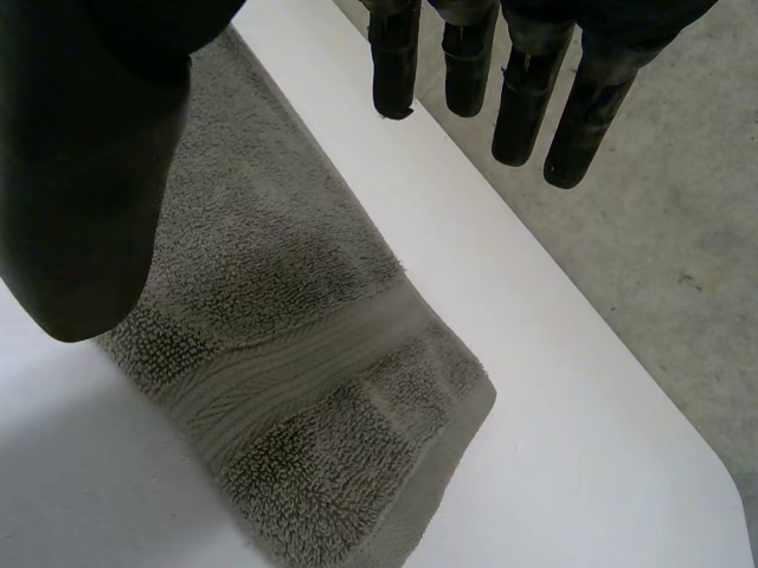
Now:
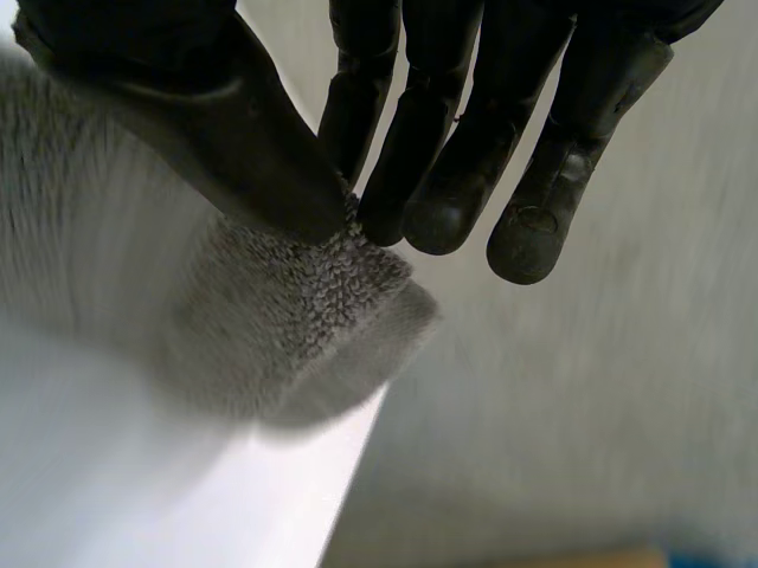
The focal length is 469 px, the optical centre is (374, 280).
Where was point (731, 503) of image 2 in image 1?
out of view
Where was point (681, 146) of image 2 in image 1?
out of view
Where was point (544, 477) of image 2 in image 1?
out of view
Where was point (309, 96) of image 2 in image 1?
[580, 273]
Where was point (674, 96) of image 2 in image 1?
out of view
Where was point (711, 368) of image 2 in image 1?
out of view
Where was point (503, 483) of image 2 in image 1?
out of view
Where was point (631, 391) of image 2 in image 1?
out of view
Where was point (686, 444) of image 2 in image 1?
out of view
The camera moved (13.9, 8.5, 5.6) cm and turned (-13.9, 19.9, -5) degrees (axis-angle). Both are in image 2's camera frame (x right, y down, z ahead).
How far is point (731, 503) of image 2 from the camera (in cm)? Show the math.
Same point in image 1: out of view, so can't triangulate
Depth ~ 69.9 cm
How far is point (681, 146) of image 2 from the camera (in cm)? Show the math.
Same point in image 1: out of view, so can't triangulate
Depth ~ 51.5 cm
